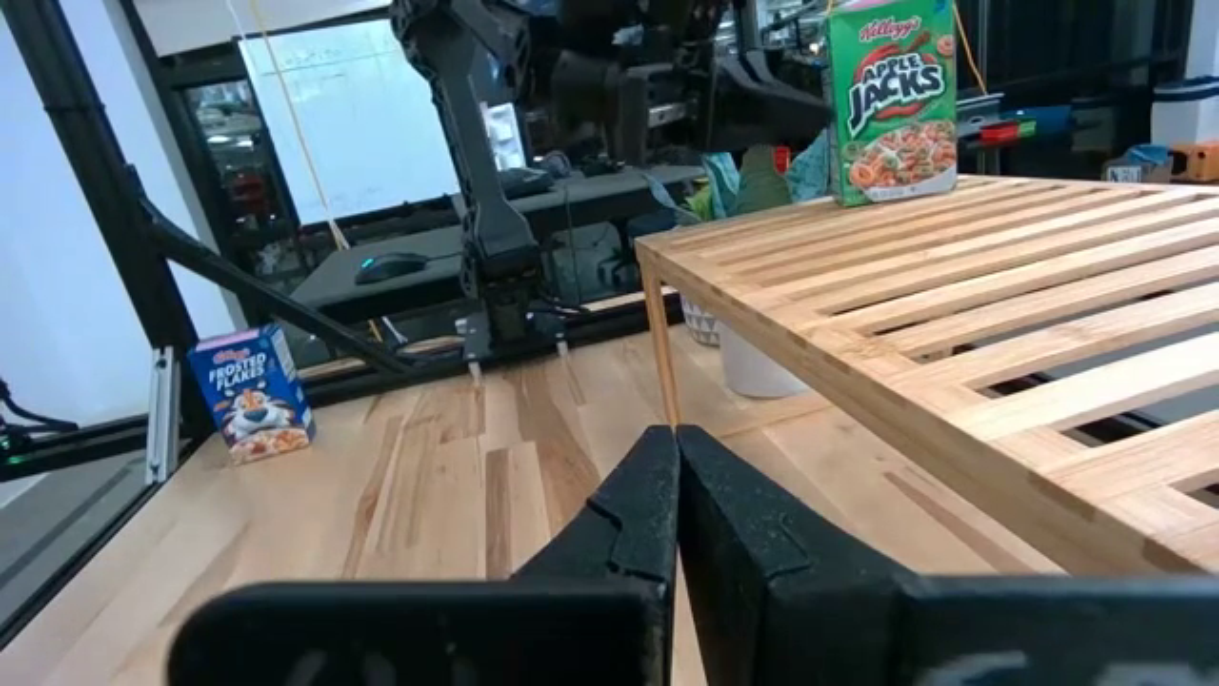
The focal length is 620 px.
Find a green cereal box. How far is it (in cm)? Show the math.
Location: (890, 79)
Edges: (831, 102), (955, 102)
Span in pixels = 955 - 831 = 124 px
True span ≈ 7.9 cm
Distance from the camera = focal length × true span / span in pixels = 620 × 7.9 / 124 = 39.5 cm
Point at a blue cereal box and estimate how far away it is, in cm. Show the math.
Location: (242, 364)
Edges: (232, 334), (275, 455)
Span in pixels = √((275 - 232)² + (455 - 334)²) = 128 px
True span ≈ 12.6 cm
Distance from the camera = focal length × true span / span in pixels = 620 × 12.6 / 128 = 61.0 cm
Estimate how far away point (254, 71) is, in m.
3.220
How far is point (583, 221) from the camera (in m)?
1.175
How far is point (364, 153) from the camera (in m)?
3.393
